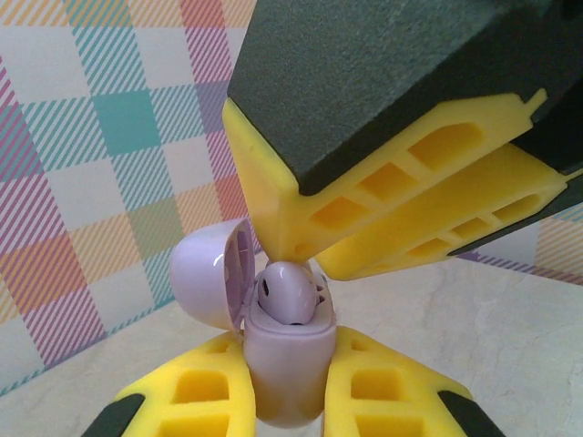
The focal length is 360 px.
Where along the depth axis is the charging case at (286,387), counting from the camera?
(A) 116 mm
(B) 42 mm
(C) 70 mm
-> C
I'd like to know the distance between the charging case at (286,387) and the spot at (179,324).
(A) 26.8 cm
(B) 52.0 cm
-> B
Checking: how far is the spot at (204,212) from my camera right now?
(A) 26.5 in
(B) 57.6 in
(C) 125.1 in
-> A
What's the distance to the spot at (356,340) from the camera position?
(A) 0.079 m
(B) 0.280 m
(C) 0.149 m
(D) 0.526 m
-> A
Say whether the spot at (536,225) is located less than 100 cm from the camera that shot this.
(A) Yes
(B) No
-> A
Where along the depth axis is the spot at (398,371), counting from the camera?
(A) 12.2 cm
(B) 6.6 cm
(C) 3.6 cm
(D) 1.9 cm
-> B
